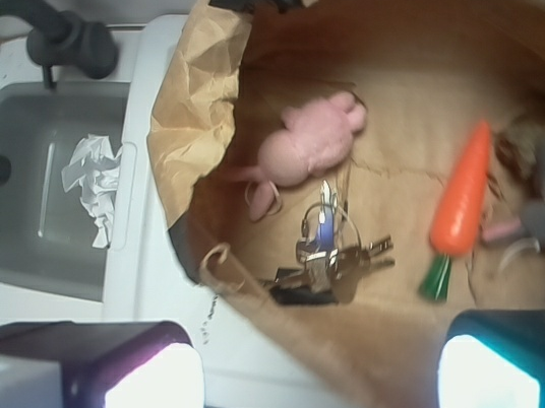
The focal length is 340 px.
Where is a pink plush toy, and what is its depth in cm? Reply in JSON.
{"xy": [315, 143], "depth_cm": 21.1}
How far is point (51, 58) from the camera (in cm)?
24.6
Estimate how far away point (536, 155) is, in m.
0.204
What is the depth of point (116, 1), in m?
0.255
